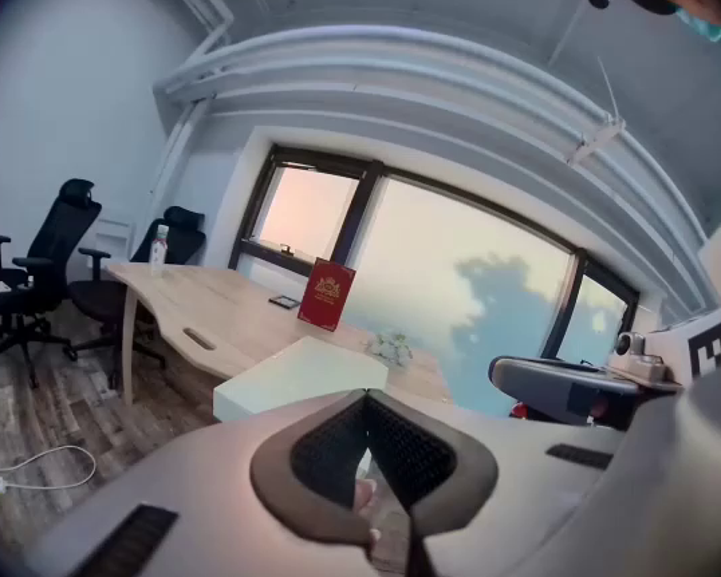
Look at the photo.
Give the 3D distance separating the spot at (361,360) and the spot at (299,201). 1.38 m
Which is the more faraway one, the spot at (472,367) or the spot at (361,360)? The spot at (472,367)
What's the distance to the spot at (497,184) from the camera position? 0.96 m
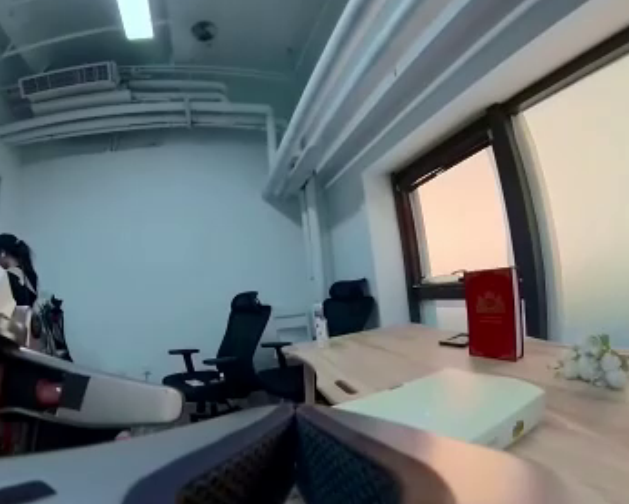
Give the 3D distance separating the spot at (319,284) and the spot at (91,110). 2.56 m
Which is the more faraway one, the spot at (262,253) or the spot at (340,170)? The spot at (262,253)
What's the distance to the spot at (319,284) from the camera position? 2.35 m
